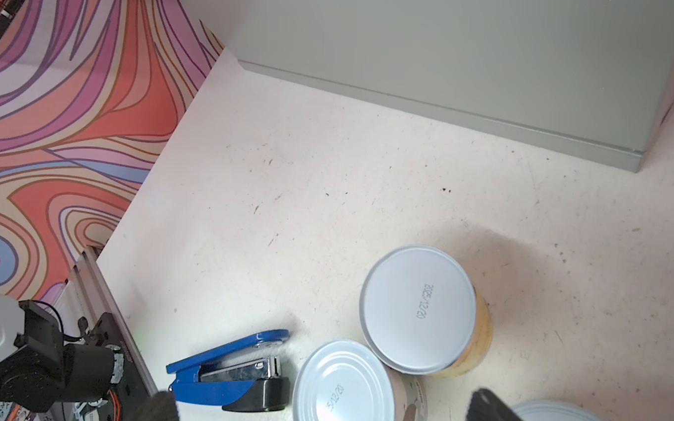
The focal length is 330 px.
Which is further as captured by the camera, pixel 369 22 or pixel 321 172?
pixel 321 172

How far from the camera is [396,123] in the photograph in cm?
35.6

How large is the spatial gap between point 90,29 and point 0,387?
0.515m

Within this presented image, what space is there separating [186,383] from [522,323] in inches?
12.30

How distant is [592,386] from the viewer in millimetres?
203

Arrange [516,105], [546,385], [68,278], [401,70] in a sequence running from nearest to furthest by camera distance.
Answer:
1. [546,385]
2. [516,105]
3. [401,70]
4. [68,278]

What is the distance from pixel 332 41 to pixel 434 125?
12.3 cm

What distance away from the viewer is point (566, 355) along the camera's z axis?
0.214 m

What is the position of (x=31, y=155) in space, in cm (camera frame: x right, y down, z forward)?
(-51.7, -8.8, 54.3)

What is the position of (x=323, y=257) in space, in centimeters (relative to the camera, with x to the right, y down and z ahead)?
(-1.5, 4.5, 33.7)

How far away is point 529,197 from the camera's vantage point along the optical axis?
26.2 cm

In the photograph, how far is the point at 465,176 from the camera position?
11.58 inches

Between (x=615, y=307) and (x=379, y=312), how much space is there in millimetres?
143

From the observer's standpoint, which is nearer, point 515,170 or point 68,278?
point 515,170

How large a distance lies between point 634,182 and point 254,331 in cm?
33.7

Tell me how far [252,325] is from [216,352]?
0.149 feet

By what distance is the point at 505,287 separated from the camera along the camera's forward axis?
9.69 inches

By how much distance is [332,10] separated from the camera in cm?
27.9

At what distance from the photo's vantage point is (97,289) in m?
0.550

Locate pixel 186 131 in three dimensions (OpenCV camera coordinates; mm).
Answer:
(-275, -134, 599)

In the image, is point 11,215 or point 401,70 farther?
point 11,215

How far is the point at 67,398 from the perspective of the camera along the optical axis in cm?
37.9

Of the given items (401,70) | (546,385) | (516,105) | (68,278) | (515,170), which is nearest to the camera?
(546,385)
